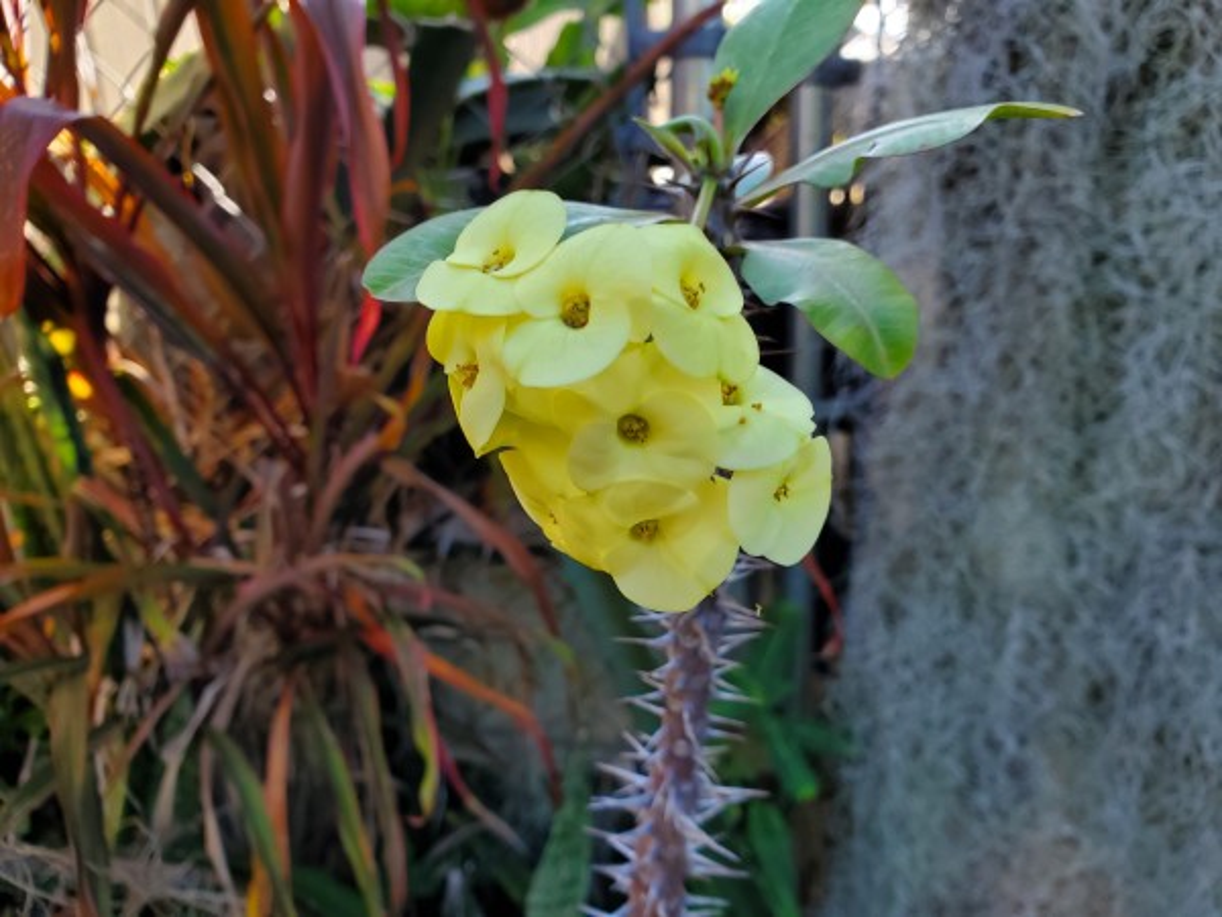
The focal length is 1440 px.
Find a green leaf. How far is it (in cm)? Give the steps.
Pixel: (899, 143)
Edge pixels: (744, 204), (1078, 111)
Span in the image = √((1078 - 744)² + (204 - 111)²) = 347 px
Actual span ≈ 8.9 cm
Distance = focal length · actual span / span in the image = 1440 · 8.9 / 347 = 36.9 cm
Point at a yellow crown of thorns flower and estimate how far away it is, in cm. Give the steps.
Pixel: (626, 396)
Edge pixels: (467, 229), (781, 563)
Span in the image = √((781 - 467)² + (563 - 229)²) = 458 px
Actual span ≈ 10.5 cm
Distance = focal length · actual span / span in the image = 1440 · 10.5 / 458 = 33.0 cm
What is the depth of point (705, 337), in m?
0.327
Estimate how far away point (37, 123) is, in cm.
43.1
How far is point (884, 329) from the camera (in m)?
0.348
